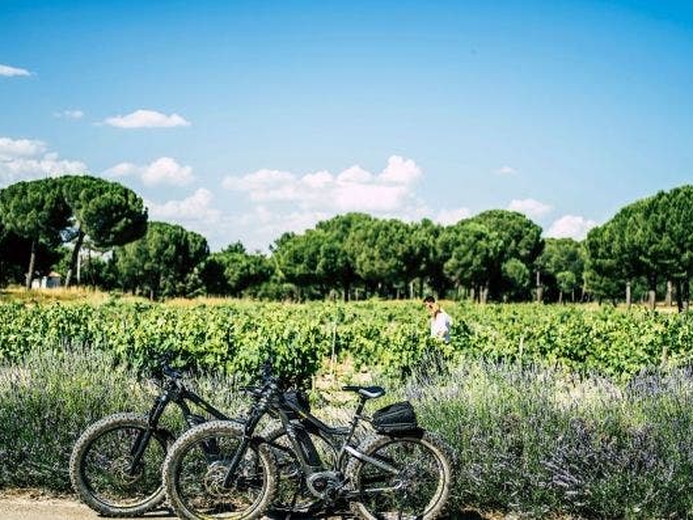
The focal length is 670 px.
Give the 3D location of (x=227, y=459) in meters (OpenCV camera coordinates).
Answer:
(-0.84, 1.41, 4.76)

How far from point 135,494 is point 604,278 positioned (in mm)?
62834

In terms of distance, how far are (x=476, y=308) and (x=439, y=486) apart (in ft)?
115

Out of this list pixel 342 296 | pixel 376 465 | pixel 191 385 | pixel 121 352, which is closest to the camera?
pixel 376 465

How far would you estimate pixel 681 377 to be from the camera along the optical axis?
599 centimetres

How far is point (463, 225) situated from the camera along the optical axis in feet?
216

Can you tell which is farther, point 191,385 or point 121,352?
point 121,352

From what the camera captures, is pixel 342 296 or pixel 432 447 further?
pixel 342 296

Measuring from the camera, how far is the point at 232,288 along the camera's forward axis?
77938 mm

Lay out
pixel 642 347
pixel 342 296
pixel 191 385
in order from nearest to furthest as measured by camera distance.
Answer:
1. pixel 191 385
2. pixel 642 347
3. pixel 342 296

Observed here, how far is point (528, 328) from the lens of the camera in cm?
1692

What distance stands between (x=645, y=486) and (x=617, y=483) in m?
0.20

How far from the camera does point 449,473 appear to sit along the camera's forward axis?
4.66 meters

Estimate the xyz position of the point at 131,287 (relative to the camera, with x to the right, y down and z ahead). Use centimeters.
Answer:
(-2070, 266, 6491)

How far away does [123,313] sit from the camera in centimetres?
2273

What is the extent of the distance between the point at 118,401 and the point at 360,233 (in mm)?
57897

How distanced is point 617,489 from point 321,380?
9.71 meters

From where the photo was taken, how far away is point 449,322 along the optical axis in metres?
12.5

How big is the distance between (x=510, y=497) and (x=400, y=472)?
94 cm

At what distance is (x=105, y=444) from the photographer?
517 cm

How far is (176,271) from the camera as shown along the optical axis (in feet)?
208

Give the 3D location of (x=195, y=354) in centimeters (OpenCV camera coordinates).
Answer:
(-250, 157, 1118)

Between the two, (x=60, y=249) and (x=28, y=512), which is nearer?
(x=28, y=512)
